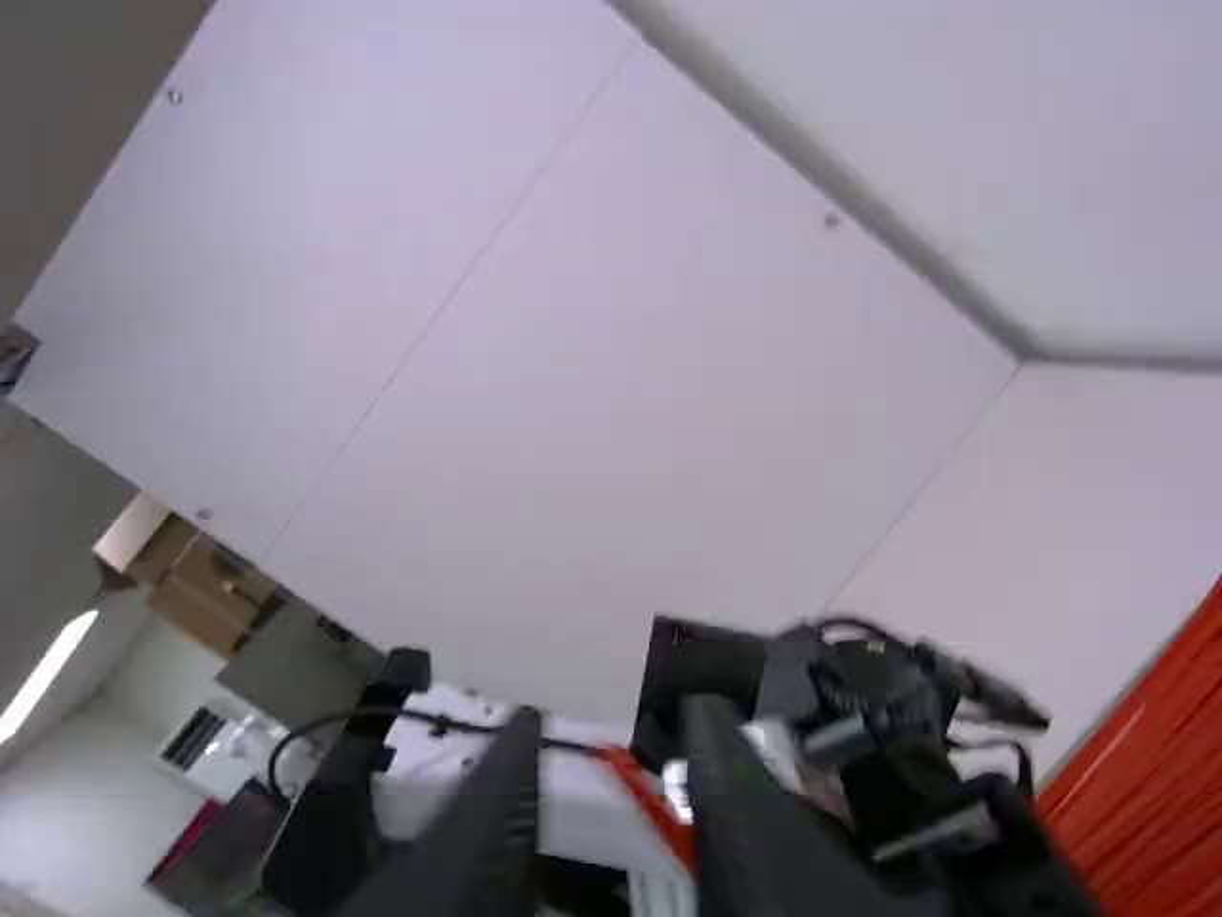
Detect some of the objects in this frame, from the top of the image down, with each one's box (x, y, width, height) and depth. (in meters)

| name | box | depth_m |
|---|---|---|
| cardboard box | [128, 516, 149, 143] | 2.612 |
| red curtain | [1039, 581, 183, 336] | 0.471 |
| fluorescent ceiling light | [0, 609, 97, 136] | 4.176 |

